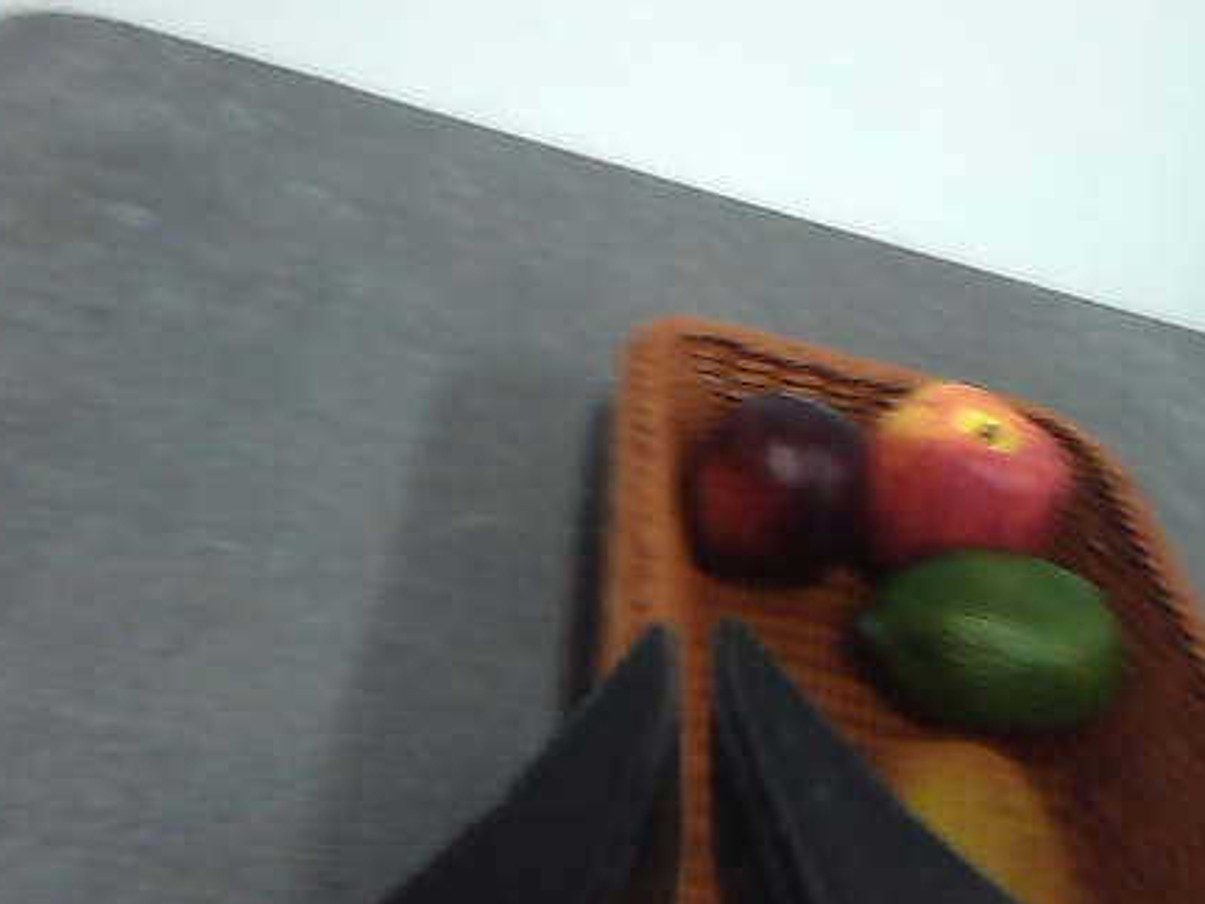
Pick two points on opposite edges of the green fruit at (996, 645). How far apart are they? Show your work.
Actual size: about 8.1 cm
Edge pixels: (856, 625), (1121, 663)
Apparent size = sqrt((1121 - 856)^2 + (663 - 625)^2) = 268 px
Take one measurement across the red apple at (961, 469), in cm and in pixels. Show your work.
Actual size: about 7.1 cm
Edge pixels: (867, 476), (1073, 462)
Apparent size = sqrt((1073 - 867)^2 + (476 - 462)^2) = 206 px
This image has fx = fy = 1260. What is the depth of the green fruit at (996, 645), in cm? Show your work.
Depth = focal length * actual size / apparent size = 1260 * 8.1 / 268 = 38.1 cm
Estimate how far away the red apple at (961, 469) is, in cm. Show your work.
Depth = focal length * actual size / apparent size = 1260 * 7.1 / 206 = 43.4 cm
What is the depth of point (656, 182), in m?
0.751
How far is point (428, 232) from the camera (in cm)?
60.1
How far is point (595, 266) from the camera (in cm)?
62.9
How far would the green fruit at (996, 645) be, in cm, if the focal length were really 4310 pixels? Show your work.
Depth = focal length * actual size / apparent size = 4310 * 8.1 / 268 = 130.3 cm
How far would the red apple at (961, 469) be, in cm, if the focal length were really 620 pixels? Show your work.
Depth = focal length * actual size / apparent size = 620 * 7.1 / 206 = 21.4 cm
